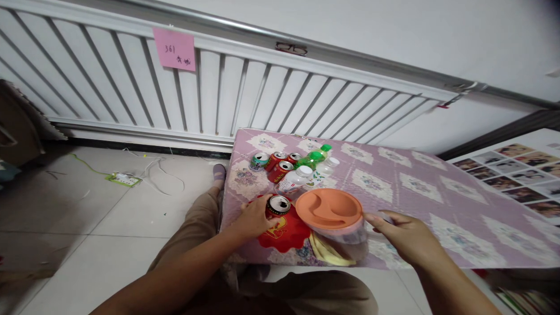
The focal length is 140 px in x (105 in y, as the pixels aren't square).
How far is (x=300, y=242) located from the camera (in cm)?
38.3

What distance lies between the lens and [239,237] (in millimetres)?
281

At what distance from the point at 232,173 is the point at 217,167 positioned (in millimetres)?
463

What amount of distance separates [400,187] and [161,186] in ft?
4.434

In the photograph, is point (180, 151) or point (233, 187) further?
point (180, 151)

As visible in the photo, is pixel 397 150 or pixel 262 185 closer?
pixel 262 185

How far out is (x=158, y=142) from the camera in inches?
34.11

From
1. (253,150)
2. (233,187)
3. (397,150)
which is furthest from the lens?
(397,150)

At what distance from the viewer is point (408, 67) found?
740 millimetres

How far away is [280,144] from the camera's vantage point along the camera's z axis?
80.3 centimetres

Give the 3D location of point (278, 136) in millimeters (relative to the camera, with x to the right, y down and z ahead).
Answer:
(-14, -172, 885)

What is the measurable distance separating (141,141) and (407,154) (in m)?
1.955

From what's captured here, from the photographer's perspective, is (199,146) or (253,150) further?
(199,146)

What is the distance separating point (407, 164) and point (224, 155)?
136.2 cm

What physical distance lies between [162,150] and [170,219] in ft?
2.369

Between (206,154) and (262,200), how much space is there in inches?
38.55

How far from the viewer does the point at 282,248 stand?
35.1 centimetres

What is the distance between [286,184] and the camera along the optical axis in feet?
1.502

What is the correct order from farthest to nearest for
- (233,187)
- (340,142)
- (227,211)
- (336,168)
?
(340,142)
(336,168)
(233,187)
(227,211)

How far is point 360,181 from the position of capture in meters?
0.762

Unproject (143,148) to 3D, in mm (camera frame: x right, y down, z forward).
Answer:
(-1118, -96, 943)

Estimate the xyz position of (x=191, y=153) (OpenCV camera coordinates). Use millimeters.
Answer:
(-741, -46, 1056)

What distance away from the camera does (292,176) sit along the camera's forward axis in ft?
1.446
